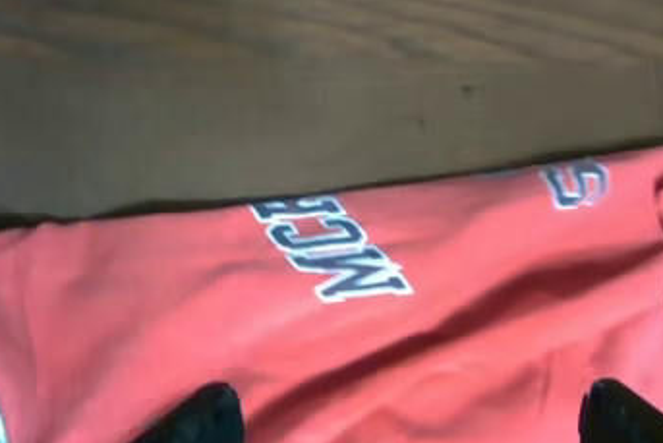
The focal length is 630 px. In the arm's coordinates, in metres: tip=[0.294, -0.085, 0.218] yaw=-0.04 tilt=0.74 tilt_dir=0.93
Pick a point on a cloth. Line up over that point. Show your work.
Cloth: pixel (410, 314)
Spot straight below the gripper: (191, 318)
Error right in the picture ~ 0.108 m
Error up in the picture ~ 0.000 m
Picture right, in the arm's axes = (cos(yaw), sin(yaw)) = (cos(-0.04), sin(-0.04)) = (0.999, -0.040)
Picture up, in the arm's axes = (-sin(yaw), cos(yaw)) = (0.040, 0.999)
Move = error right * picture right + error up * picture up = 0.108 * (0.999, -0.040) + 0.000 * (0.040, 0.999) = (0.108, -0.004) m
Target = tip + move = (0.294, -0.085) + (0.108, -0.004) = (0.402, -0.089) m
Length of the move = sqrt(0.108**2 + (-0.004)**2) = 0.108 m
Lined up before moving (within 0.02 m)? 0.108 >= 0.02, so no
